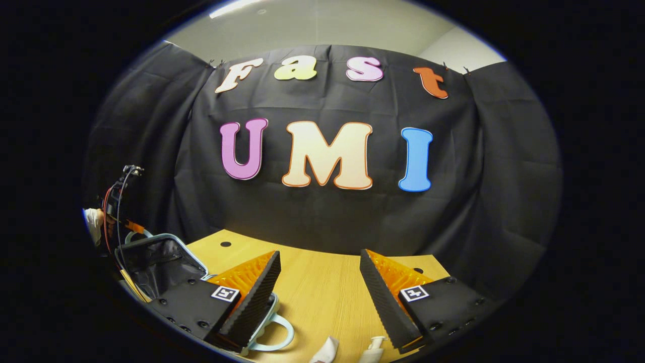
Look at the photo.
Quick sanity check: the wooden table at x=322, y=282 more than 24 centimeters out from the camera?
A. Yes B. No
A
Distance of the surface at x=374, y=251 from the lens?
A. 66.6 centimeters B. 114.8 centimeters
A
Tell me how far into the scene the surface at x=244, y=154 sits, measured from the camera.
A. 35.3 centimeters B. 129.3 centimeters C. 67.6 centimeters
C
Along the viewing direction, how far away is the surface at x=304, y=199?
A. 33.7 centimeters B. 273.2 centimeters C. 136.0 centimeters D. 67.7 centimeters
D
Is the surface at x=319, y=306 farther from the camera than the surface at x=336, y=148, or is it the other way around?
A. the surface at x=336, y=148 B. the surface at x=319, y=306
A
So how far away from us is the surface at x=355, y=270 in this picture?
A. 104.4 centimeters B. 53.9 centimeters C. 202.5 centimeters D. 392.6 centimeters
B
